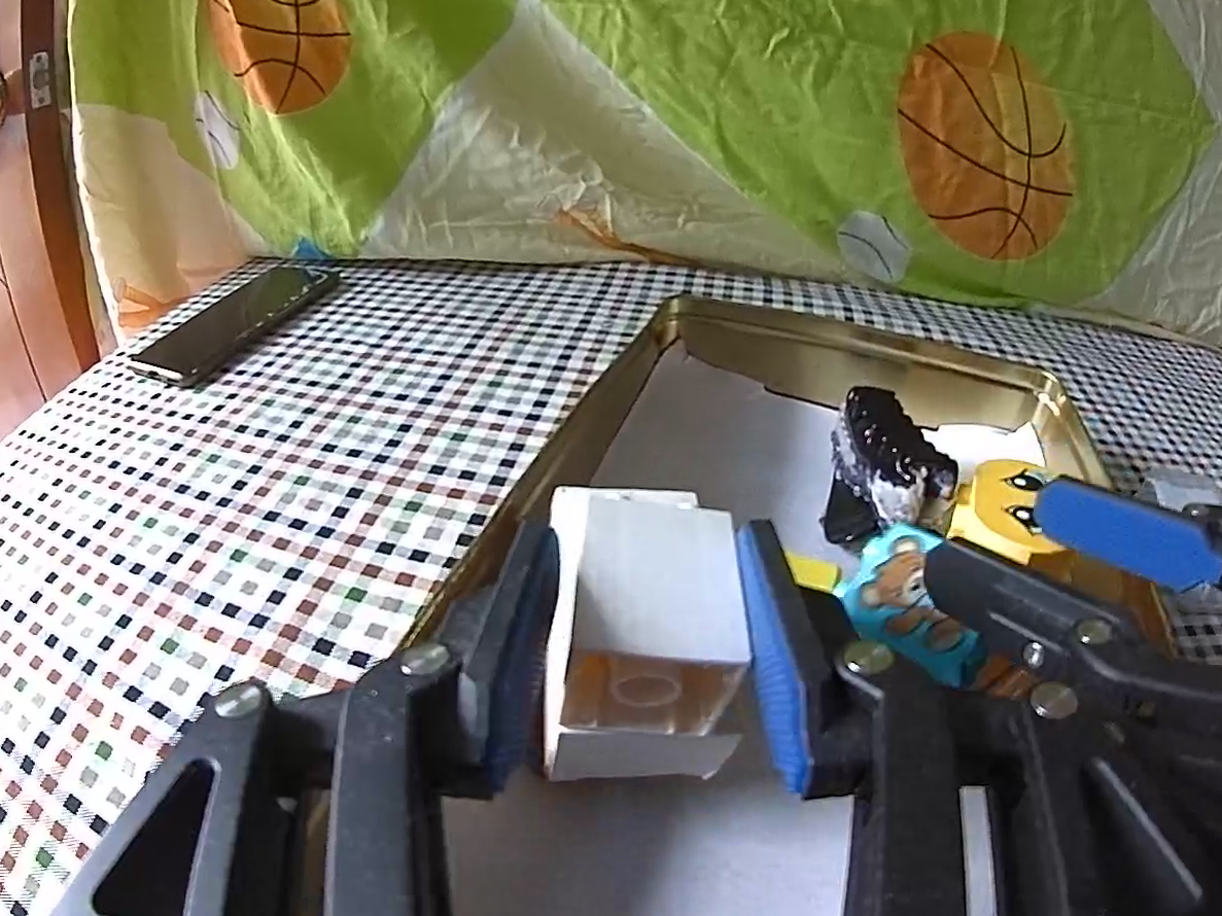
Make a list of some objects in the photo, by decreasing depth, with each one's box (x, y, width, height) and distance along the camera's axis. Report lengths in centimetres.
black smartphone: [129, 265, 211, 121], 31.8 cm
gold metal tray: [409, 296, 765, 357], 29.7 cm
black and white figurine: [824, 386, 134, 158], 19.8 cm
yellow toy: [785, 552, 56, 41], 17.2 cm
blue bear toy: [835, 524, 151, 164], 15.3 cm

